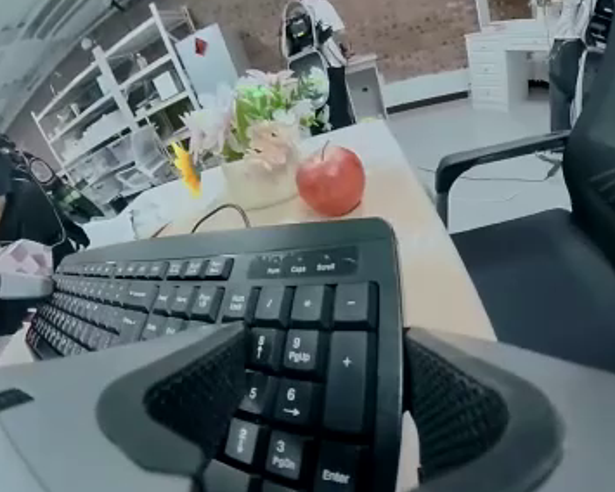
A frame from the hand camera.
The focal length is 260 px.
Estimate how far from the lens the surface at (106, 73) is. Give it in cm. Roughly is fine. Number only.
226
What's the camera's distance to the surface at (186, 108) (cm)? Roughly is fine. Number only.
296
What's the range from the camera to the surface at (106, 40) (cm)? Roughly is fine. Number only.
248
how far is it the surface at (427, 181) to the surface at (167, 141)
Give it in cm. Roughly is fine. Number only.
295
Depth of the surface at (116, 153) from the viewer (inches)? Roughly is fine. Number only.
118
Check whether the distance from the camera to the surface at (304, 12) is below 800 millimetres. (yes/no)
No.
